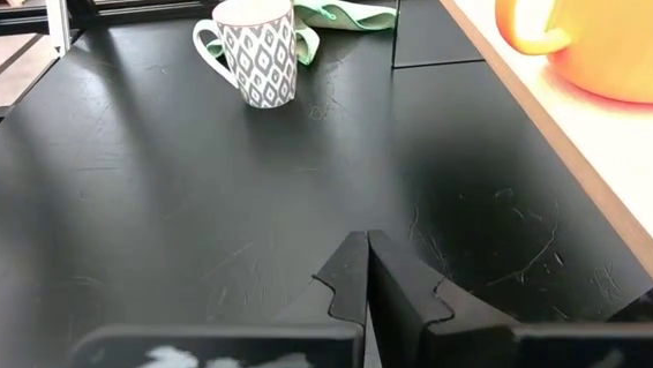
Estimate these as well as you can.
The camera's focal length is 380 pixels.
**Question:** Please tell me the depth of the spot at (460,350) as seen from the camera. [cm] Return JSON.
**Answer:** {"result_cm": 4.4}

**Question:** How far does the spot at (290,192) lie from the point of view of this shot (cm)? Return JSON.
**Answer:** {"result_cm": 34.4}

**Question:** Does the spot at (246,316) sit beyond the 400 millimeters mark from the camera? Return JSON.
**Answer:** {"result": false}

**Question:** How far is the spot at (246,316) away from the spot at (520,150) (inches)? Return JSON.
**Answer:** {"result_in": 11.6}

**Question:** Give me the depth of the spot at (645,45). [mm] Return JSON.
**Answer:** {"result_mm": 147}

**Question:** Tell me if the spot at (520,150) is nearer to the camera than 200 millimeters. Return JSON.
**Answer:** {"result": false}

